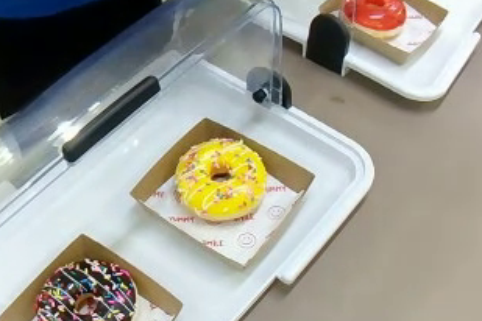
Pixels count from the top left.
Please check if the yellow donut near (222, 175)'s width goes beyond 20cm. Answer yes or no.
No
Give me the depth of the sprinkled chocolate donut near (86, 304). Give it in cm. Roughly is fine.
The sprinkled chocolate donut near (86, 304) sits about 50cm away.
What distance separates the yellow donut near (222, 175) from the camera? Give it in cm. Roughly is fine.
It's about 58cm away.
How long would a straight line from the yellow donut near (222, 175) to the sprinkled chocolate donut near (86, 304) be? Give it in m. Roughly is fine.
Around 0.19m.
